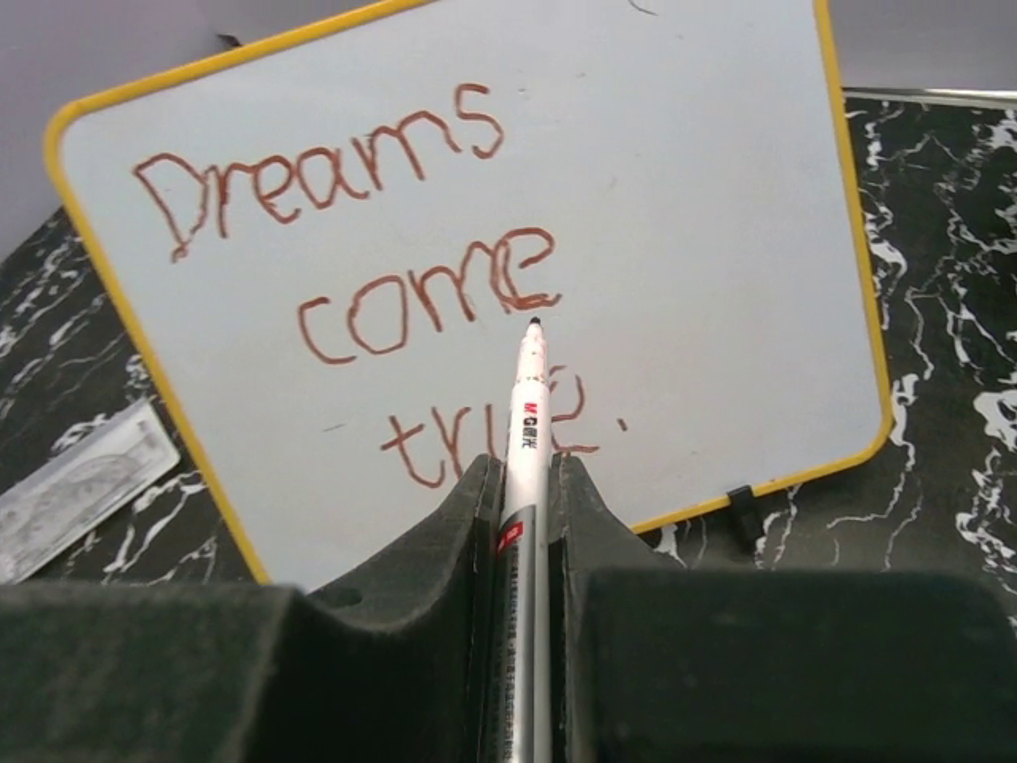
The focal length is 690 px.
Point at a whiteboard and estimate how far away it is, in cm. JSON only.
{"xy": [437, 170], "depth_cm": 30.9}
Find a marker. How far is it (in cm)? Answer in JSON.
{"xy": [518, 628], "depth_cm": 10.3}
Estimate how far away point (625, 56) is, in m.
0.30
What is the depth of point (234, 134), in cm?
29.8
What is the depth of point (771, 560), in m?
0.38
